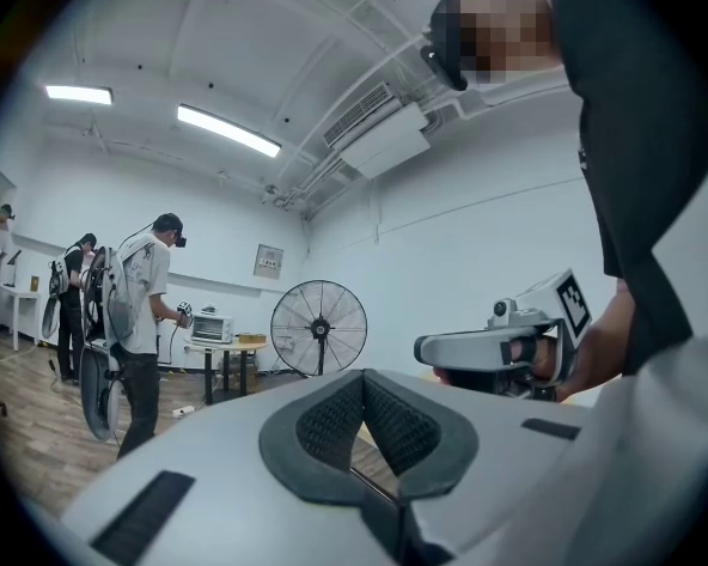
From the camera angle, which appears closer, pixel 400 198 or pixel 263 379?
pixel 400 198

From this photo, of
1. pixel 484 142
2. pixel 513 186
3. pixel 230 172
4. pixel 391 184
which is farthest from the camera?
pixel 230 172

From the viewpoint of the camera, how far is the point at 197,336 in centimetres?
154.2

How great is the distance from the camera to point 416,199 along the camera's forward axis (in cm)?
184.8

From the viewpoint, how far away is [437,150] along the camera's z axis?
1.716m

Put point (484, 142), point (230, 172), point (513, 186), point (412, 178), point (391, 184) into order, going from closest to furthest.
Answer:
point (513, 186)
point (484, 142)
point (412, 178)
point (391, 184)
point (230, 172)

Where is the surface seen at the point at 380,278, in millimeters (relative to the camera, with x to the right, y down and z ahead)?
(307, -56, 2044)

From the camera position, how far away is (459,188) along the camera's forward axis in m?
1.476

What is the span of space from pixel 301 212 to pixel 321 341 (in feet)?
9.916

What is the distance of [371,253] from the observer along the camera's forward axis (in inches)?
88.10

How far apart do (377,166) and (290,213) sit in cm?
220.1

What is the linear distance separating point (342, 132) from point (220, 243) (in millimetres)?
2491

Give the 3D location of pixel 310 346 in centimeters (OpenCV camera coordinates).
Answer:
(-36.6, 52.7, 143.9)

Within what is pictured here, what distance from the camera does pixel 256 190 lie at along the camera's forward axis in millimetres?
2919

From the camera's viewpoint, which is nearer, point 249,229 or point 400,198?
point 400,198

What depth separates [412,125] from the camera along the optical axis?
135.4cm

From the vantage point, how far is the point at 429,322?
151.4 centimetres

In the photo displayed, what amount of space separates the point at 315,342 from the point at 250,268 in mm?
2204

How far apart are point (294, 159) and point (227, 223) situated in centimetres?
154.0

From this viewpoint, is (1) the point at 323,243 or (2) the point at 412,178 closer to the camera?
(2) the point at 412,178

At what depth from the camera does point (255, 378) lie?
8.039 feet

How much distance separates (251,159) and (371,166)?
1.890 meters

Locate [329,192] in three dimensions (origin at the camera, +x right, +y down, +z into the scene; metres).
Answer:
(-0.456, -1.664, 3.102)
